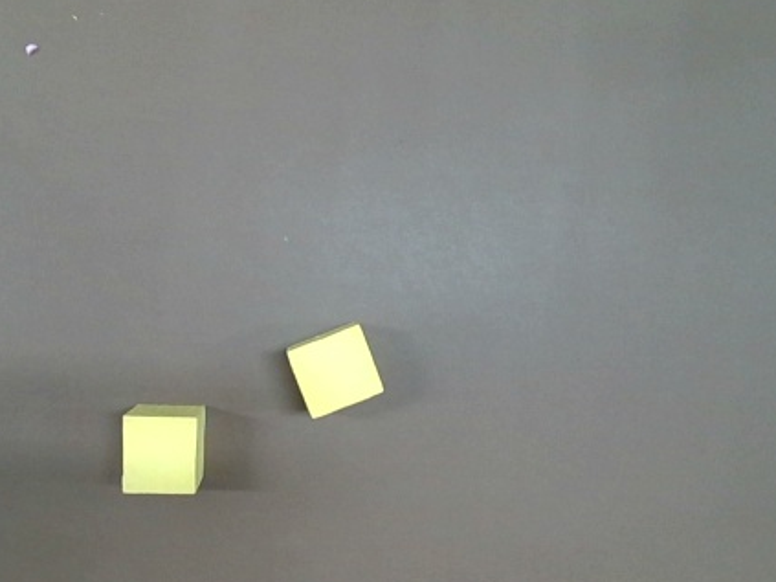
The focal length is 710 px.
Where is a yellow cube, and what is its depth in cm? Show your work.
Pixel: (334, 369)
Edge pixels: (299, 384), (372, 357)
Size in the image = √((372 − 299)² + (384 − 357)²) = 78 px
True size ≈ 6.1 cm
Distance from the camera = focal length × true size ÷ size in the image = 710 × 6.1 ÷ 78 = 55.5 cm
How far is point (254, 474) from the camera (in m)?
0.628
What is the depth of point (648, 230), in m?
0.611
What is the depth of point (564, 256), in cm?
61.3
